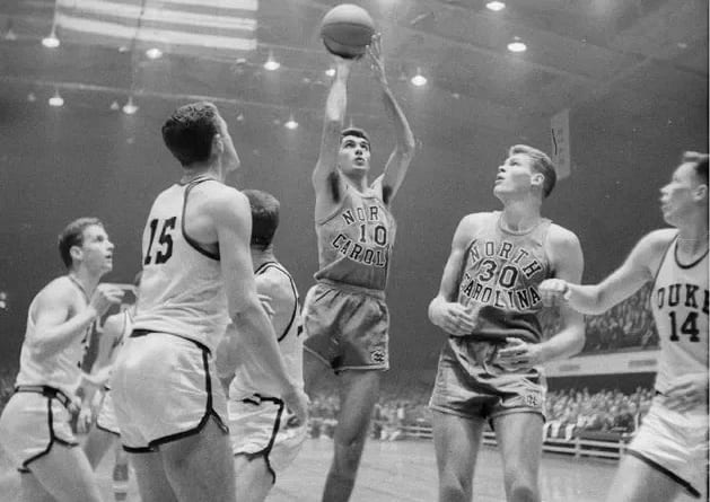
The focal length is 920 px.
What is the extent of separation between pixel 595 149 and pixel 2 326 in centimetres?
797

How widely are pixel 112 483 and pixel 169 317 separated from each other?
482 cm

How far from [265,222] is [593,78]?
656 centimetres

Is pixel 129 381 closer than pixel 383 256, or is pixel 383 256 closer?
pixel 129 381

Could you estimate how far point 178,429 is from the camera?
2.17 meters

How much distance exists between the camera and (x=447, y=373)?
328cm

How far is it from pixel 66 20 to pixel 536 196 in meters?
9.60

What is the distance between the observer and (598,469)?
29.1 ft

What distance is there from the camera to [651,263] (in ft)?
8.98

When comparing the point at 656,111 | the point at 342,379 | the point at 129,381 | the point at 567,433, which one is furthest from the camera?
the point at 567,433

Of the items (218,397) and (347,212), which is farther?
(347,212)

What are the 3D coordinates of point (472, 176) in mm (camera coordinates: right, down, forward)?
(1445, -917, 11352)

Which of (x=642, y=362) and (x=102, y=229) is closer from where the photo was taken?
(x=102, y=229)

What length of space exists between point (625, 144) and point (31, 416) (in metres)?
5.89

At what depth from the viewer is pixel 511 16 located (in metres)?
9.94

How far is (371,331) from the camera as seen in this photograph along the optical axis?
13.1ft

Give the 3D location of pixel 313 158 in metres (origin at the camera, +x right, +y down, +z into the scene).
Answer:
(-0.62, -1.37, 13.69)

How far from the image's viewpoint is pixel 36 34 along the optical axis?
11820 mm

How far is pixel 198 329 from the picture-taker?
2.29 meters

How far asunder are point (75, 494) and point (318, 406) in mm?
10068

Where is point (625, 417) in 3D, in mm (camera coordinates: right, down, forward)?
(2651, 1635, 9023)

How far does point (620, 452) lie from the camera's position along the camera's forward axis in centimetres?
881

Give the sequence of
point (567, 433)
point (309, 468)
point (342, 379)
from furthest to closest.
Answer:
1. point (567, 433)
2. point (309, 468)
3. point (342, 379)
